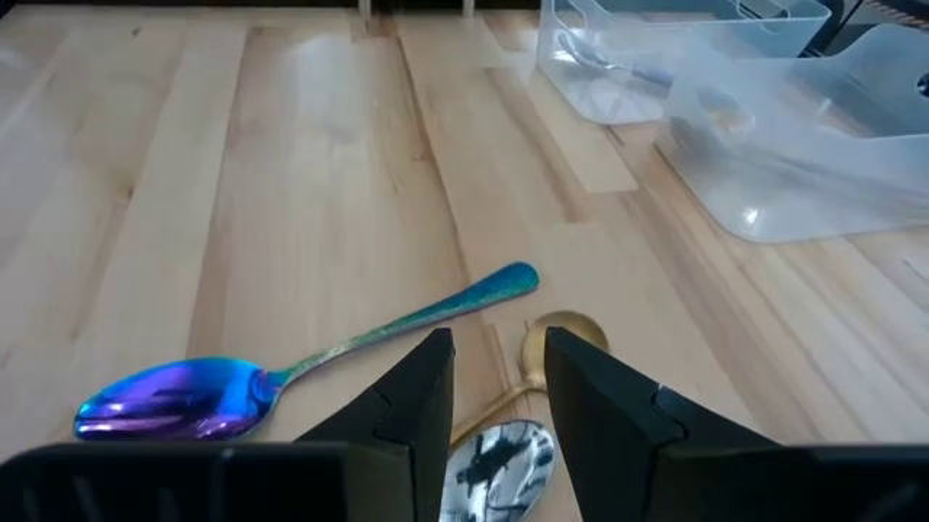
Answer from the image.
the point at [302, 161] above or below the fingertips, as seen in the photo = above
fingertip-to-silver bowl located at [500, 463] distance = 9.4 cm
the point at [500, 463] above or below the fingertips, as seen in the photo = below
